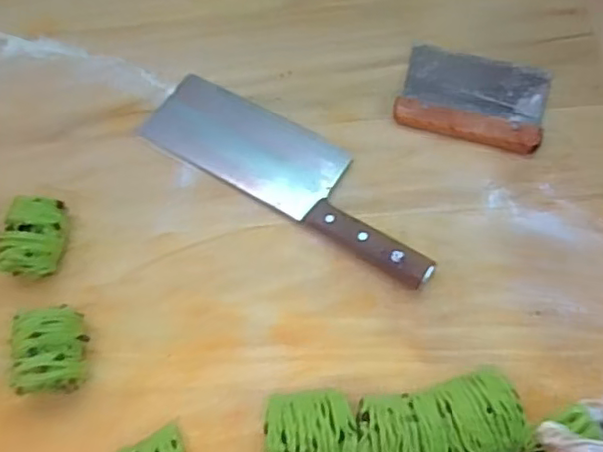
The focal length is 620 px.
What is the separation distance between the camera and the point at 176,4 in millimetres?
693

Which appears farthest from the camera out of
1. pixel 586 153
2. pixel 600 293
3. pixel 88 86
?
pixel 88 86

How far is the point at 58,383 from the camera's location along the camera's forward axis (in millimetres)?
514

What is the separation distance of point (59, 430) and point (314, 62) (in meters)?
0.433

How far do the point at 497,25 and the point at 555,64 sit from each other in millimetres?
76

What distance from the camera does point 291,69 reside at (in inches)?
26.10

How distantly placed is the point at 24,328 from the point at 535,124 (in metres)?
0.501

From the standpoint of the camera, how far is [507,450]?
481mm

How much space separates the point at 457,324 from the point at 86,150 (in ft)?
1.325

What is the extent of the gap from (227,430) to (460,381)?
200 mm

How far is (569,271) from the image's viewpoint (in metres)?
0.544

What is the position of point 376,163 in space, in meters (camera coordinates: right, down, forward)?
(0.074, -0.061, 0.605)

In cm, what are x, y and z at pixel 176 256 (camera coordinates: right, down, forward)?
(-11.6, 2.8, 58.8)

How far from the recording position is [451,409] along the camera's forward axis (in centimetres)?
49.1

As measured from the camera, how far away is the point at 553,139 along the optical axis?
608 millimetres

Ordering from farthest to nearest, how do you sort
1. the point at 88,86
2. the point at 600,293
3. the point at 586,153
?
the point at 88,86 > the point at 586,153 > the point at 600,293

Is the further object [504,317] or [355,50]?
[355,50]

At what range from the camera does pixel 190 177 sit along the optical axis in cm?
61.2

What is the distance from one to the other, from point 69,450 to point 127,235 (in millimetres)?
194

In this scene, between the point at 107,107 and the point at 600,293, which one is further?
the point at 107,107

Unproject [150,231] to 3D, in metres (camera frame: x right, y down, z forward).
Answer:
(-0.143, 0.005, 0.599)

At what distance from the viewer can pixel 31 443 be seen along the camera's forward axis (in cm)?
54.6

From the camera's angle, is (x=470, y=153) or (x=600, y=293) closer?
(x=600, y=293)
